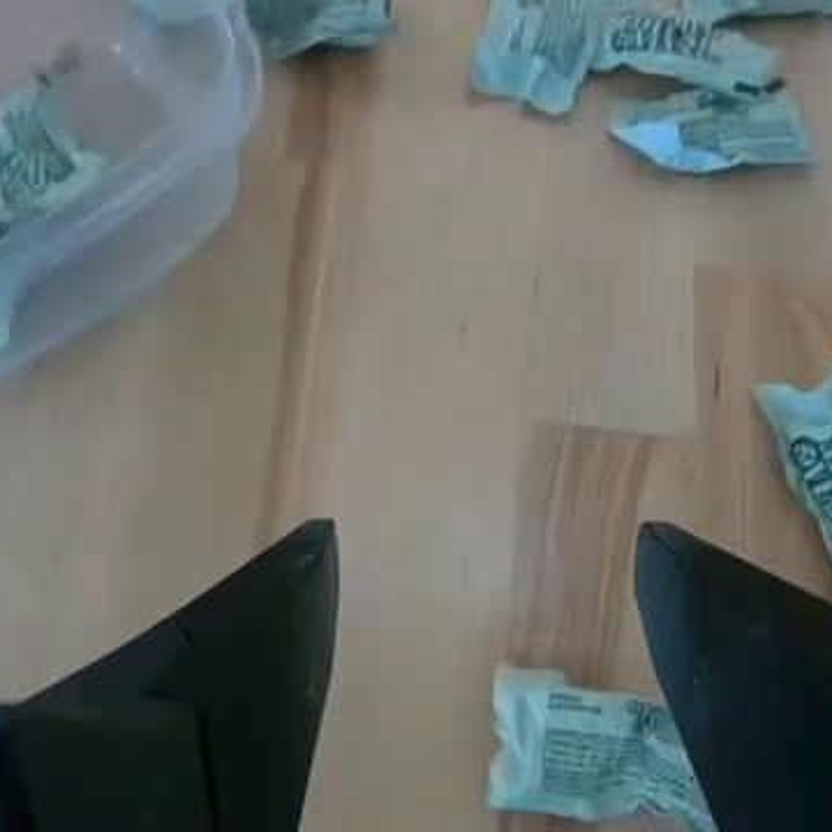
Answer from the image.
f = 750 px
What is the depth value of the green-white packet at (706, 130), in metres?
It's 0.198m away.

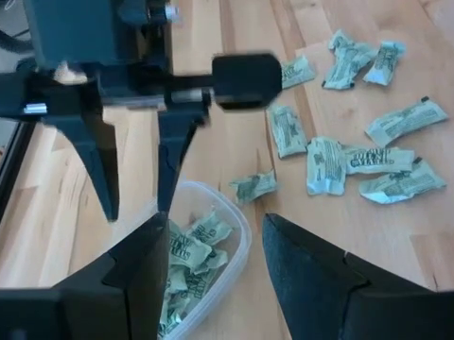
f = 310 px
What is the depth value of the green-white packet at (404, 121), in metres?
It's 0.259m away.

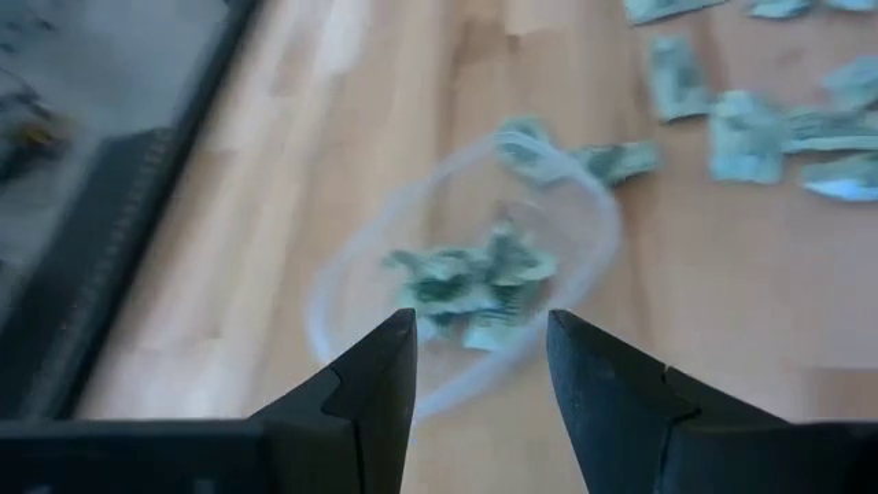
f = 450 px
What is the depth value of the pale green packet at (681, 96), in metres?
It's 0.249m away.

